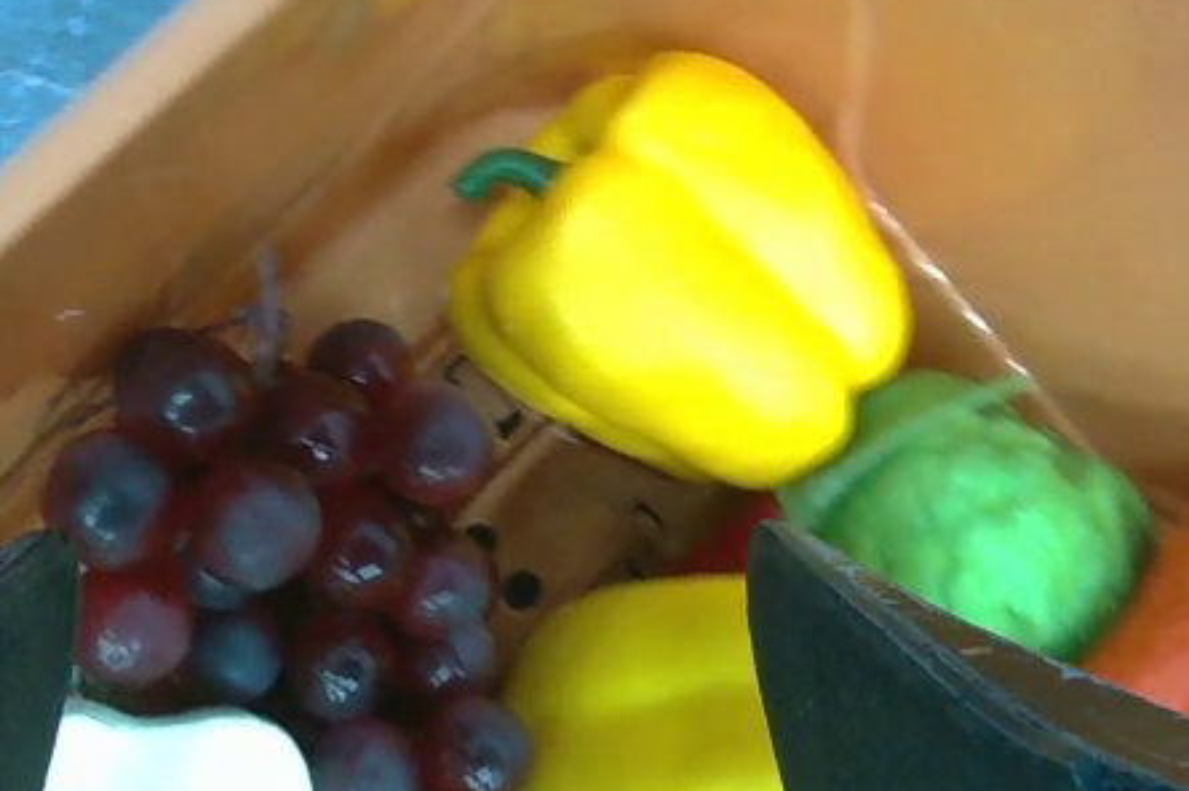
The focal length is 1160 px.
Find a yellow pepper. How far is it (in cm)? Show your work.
Position in the image: (677, 305)
Edge pixels: (559, 115), (792, 473)
Size in pixels = sqrt((792 - 559)^2 + (473 - 115)^2) = 427 px
Physical size ≈ 8.2 cm
Distance = focal length * physical size / size in pixels = 1160 * 8.2 / 427 = 22.3 cm
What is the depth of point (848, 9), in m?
0.195
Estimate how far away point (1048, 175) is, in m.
0.197
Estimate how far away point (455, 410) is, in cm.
19.1
